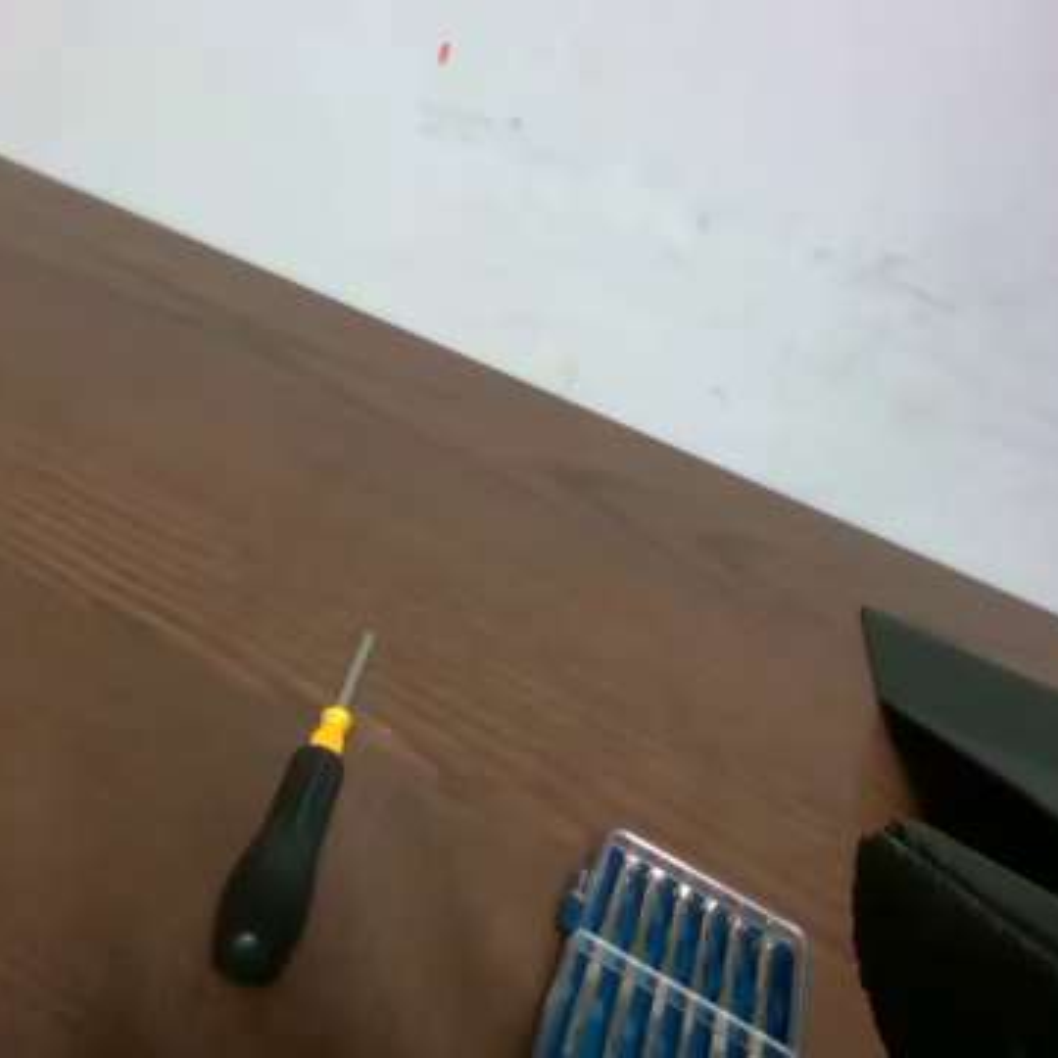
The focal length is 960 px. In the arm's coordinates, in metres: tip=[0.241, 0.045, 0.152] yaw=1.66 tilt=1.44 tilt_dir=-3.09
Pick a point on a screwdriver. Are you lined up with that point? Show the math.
Screwdriver: at (280, 865)
Where the gripper would land if lowered vertically: below the image
Offset right in the image ≈ 0.012 m
Offset up in the image ≈ 0.105 m
Image right, in the arm's axes = (cos(yaw), sin(yaw)) = (cos(1.66), sin(1.66)) = (-0.089, 0.996)
Image up, in the arm's axes = (-sin(yaw), cos(yaw)) = (-0.996, -0.089)
Move = offset right × image right + offset up × image up = 0.012 × (-0.089, 0.996) + 0.105 × (-0.996, -0.089) = (-0.106, 0.003) m
Goal = tip + move = (0.241, 0.045) + (-0.106, 0.003) = (0.135, 0.048) m
Length of the move = √((-0.106)² + 0.003²) = 0.106 m
Lined up (within 0.02 m)? 0.106 ≥ 0.02, so no
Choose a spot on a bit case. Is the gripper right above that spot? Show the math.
Bit case: at (683, 947)
Where the gripper would land if lowered vertically: below the image
Offset right in the image ≈ 0.139 m
Offset up in the image ≈ 0.108 m
Image right, in the arm's axes = (cos(yaw), sin(yaw)) = (cos(1.66), sin(1.66)) = (-0.089, 0.996)
Image up, in the arm's axes = (-sin(yaw), cos(yaw)) = (-0.996, -0.089)
Move = offset right × image right + offset up × image up = 0.139 × (-0.089, 0.996) + 0.108 × (-0.996, -0.089) = (-0.120, 0.129) m
Goal = tip + move = (0.241, 0.045) + (-0.120, 0.129) = (0.121, 0.174) m
Length of the move = √((-0.120)² + 0.129²) = 0.176 m
Lined up (within 0.02 m)? 0.176 ≥ 0.02, so no
